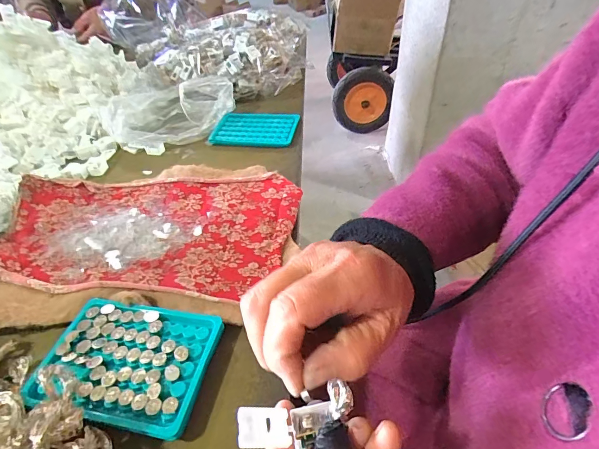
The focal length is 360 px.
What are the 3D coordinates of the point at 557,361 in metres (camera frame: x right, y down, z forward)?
(0.144, 0.077, 0.200)

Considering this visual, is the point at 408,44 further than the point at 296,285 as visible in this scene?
Yes

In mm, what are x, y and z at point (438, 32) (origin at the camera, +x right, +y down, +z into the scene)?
(396, -549, 1021)

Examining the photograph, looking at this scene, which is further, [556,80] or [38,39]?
[38,39]

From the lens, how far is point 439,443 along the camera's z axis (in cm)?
29.1

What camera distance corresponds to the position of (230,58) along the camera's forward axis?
2.025 ft

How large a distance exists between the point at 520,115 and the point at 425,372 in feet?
0.80

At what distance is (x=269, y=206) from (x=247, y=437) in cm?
28.0

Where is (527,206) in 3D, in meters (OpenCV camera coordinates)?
(0.157, -0.013, 0.246)

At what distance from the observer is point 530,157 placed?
278 mm

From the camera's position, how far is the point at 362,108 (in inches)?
70.77

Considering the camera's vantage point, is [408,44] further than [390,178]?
No

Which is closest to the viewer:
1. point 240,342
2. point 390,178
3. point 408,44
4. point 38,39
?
point 240,342

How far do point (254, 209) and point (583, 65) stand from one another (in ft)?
1.05

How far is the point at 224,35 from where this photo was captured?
0.63 metres

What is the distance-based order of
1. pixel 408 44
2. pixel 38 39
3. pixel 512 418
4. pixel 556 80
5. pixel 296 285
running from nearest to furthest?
pixel 296 285 → pixel 512 418 → pixel 556 80 → pixel 38 39 → pixel 408 44

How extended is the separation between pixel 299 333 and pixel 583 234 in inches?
6.44

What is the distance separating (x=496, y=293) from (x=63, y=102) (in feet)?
2.23

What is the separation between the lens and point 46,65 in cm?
60.7

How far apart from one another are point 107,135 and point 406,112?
1.14m

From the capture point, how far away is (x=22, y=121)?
54.7cm

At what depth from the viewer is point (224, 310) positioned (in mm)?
323

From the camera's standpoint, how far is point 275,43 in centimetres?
63.9
